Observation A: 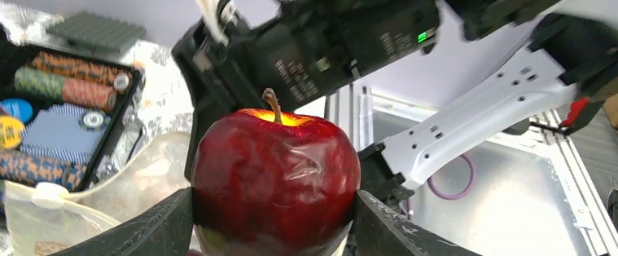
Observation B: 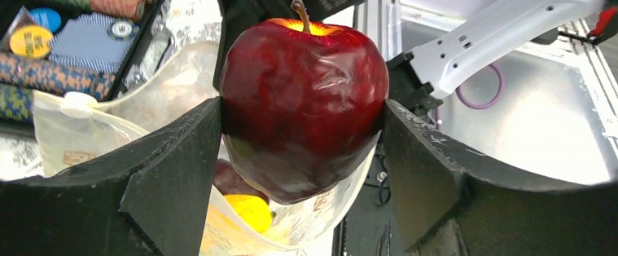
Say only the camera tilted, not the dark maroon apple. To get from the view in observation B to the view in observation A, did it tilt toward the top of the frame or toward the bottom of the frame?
Toward the top of the frame.

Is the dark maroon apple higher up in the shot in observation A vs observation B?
No.

